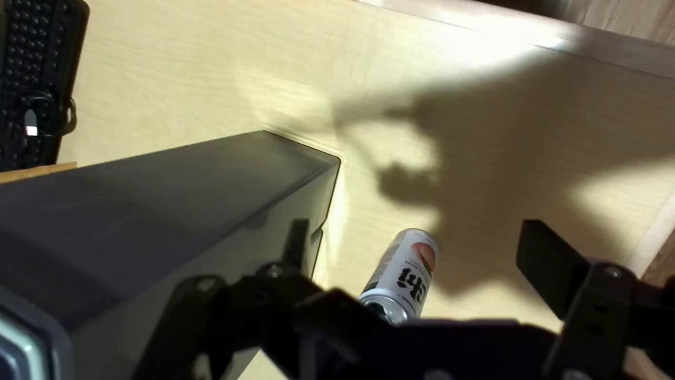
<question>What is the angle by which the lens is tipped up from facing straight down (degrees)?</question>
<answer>28</answer>
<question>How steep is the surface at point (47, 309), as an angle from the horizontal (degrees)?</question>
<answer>85</answer>
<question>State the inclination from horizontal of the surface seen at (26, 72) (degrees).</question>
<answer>2</answer>
